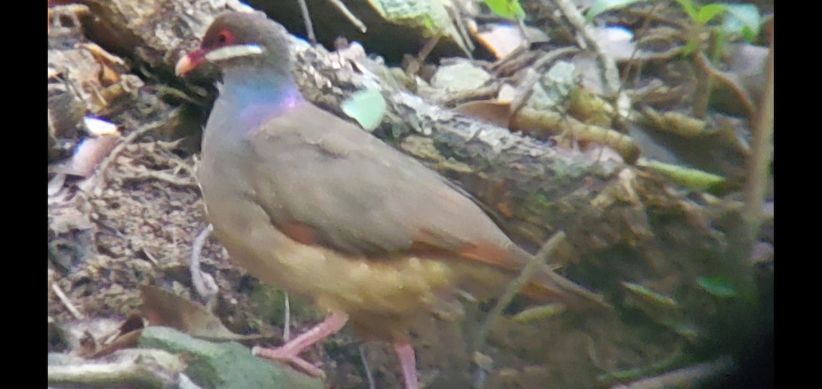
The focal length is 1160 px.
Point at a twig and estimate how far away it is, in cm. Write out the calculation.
Position in the image: (760, 155)
Edges: (751, 237), (772, 21)
Size in the image = √((772 − 751)² + (237 − 21)²) = 217 px
Real size ≈ 12.2 cm
Depth = focal length × real size ÷ size in the image = 1160 × 12.2 ÷ 217 = 65.2 cm
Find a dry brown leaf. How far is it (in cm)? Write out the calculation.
Position in the image: (184, 316)
Edges: (141, 295), (264, 336)
Size in the image = √((264 − 141)² + (336 − 295)²) = 130 px
Real size ≈ 6.3 cm
Depth = focal length × real size ÷ size in the image = 1160 × 6.3 ÷ 130 = 56.2 cm
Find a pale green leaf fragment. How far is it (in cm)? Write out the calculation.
Position in the image: (686, 175)
Edges: (640, 163), (723, 183)
Size in the image = √((723 − 640)² + (183 − 163)²) = 85 px
Real size ≈ 4.7 cm
Depth = focal length × real size ÷ size in the image = 1160 × 4.7 ÷ 85 = 64.1 cm
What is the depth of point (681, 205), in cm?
63.6
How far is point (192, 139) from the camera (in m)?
0.577
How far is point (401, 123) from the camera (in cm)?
60.1
